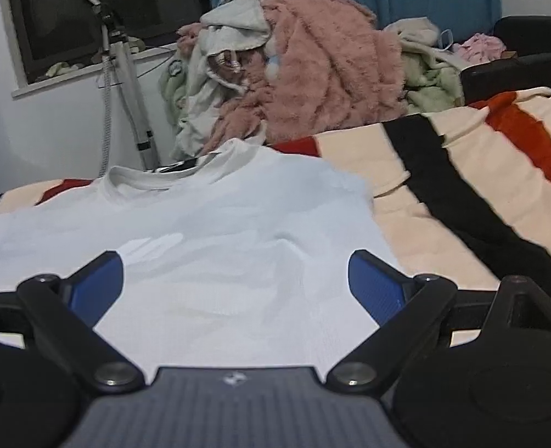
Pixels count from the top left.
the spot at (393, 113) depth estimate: 1197mm.
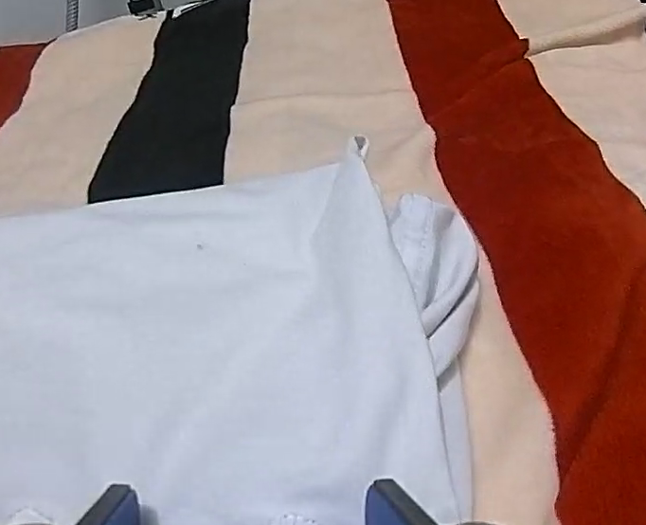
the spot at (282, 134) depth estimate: 383mm.
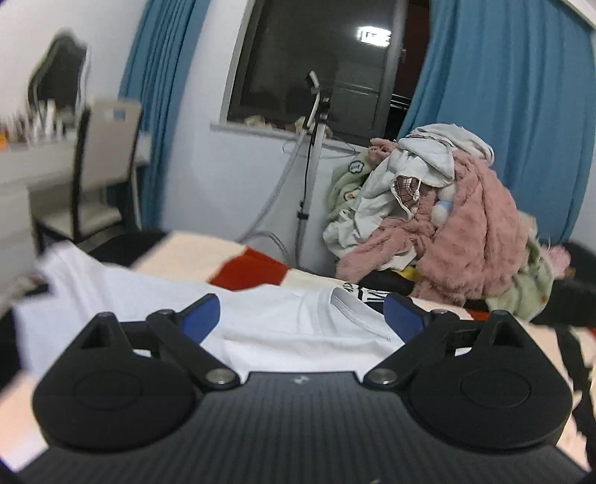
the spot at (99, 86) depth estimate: 1108mm.
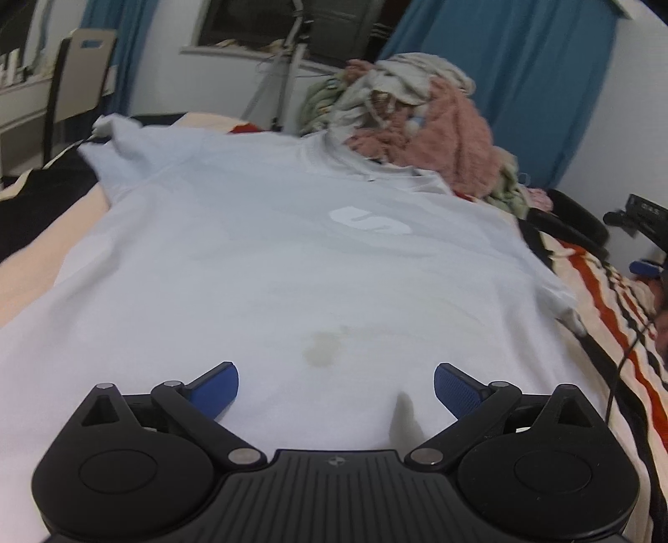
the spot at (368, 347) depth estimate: 202mm.
